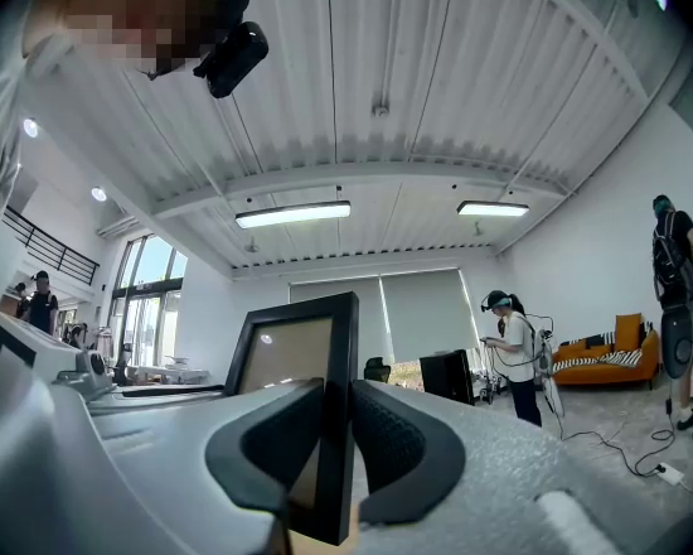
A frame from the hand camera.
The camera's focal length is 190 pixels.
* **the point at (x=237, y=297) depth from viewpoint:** 352 cm.
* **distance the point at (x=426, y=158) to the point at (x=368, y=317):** 276 cm.
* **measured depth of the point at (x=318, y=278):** 377 cm.
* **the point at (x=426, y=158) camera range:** 182 cm.
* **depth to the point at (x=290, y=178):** 173 cm.
